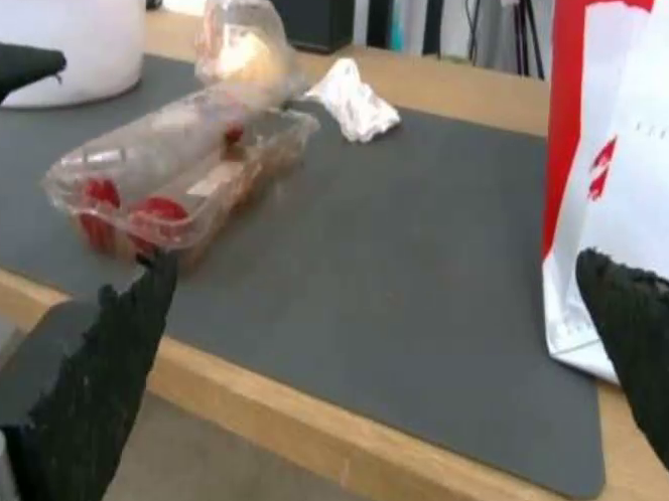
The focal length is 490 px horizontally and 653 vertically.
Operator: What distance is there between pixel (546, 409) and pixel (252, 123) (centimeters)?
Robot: Best guess: 27.7 cm.
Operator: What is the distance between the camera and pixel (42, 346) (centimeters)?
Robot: It's roughly 8.2 cm from the lens.
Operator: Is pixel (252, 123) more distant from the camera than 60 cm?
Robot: no
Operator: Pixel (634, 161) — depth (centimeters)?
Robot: Around 21.8 cm.
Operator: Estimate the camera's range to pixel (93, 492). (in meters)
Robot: Pixel (93, 492) sits about 0.084 m away.
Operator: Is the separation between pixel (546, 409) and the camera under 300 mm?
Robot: yes
